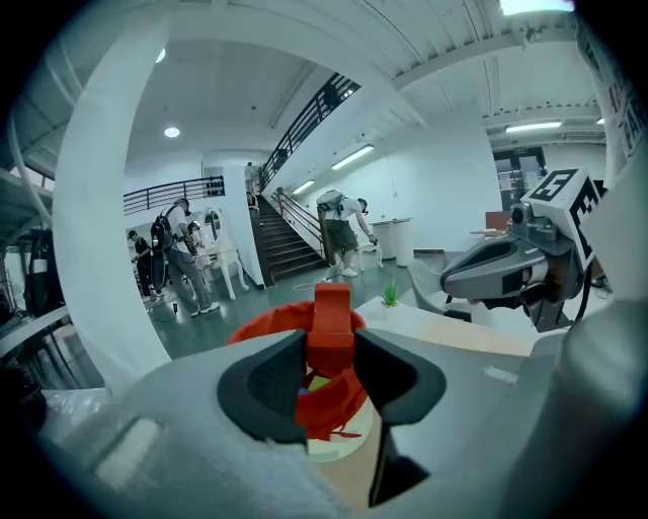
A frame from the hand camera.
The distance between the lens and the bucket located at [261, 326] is 0.2 meters.
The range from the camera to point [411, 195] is 2.7 meters.
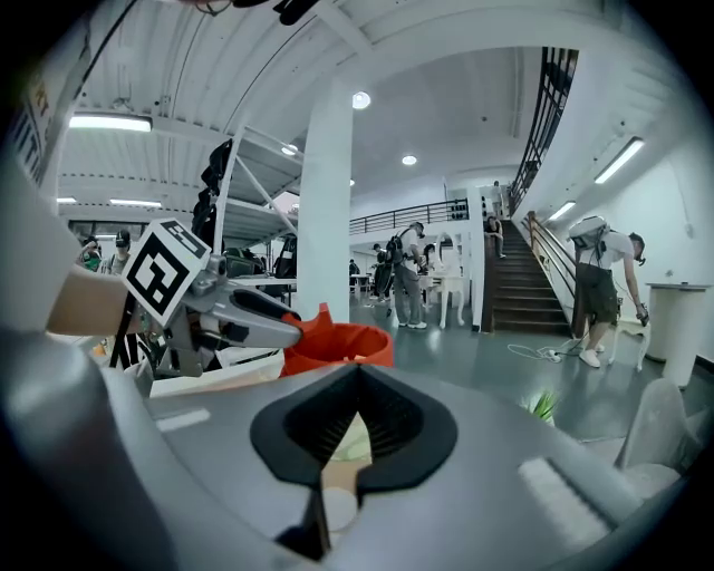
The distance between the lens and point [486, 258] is 1.9 meters.
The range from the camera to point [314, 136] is 0.9 meters.
